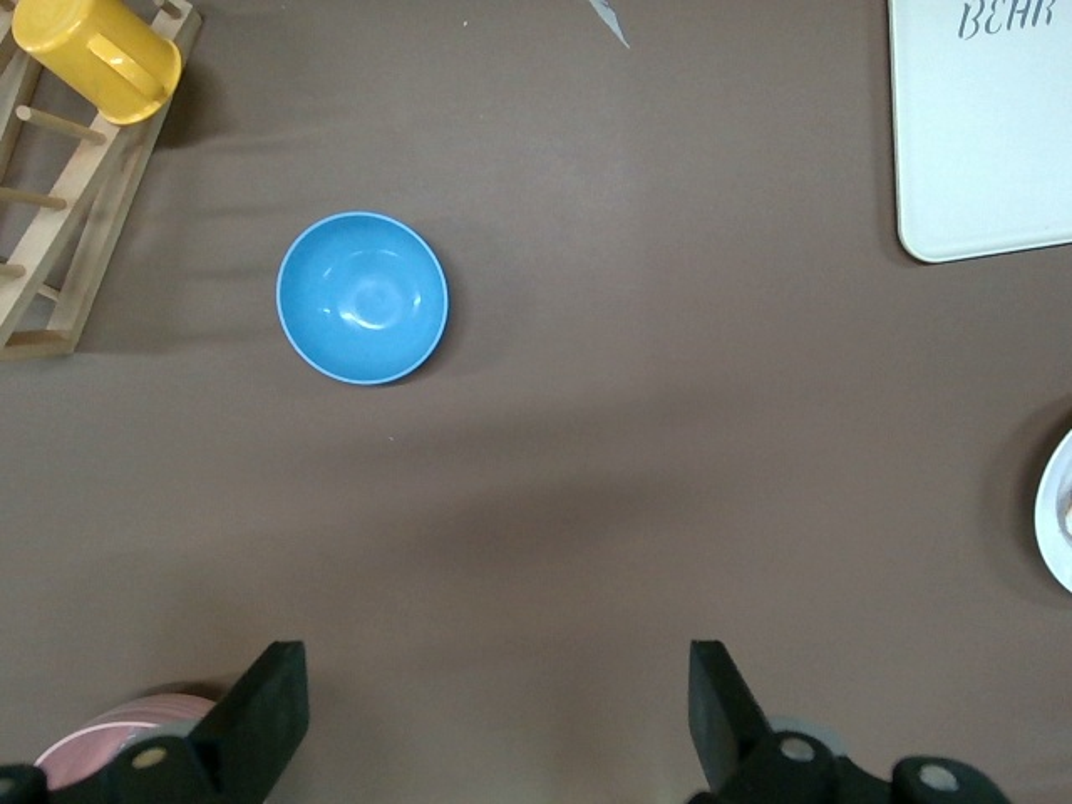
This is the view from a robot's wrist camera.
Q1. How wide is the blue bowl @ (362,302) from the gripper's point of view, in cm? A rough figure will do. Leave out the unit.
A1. 14

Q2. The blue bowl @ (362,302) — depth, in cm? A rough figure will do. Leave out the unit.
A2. 55

